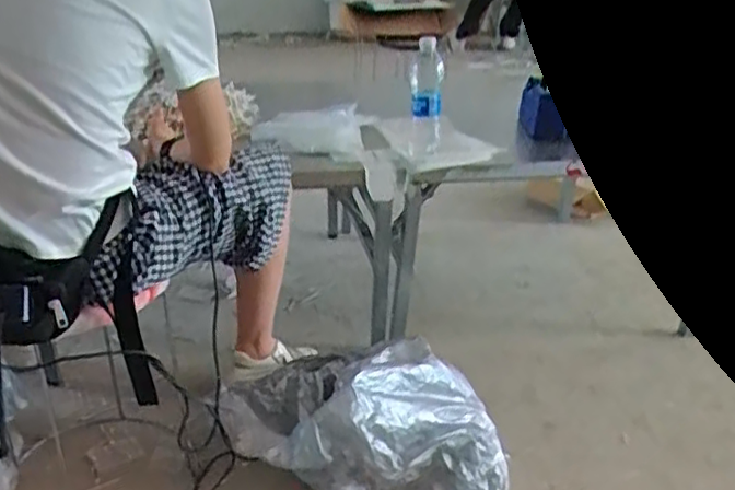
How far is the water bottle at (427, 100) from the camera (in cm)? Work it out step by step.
Edge pixels: (427, 35), (427, 152)
Real size ≈ 23.7 cm
Size in the image = 152 - 35 = 117 px
Focal length ≈ 720 px
Depth = focal length · real size / size in the image = 720 · 23.7 / 117 = 145.8 cm
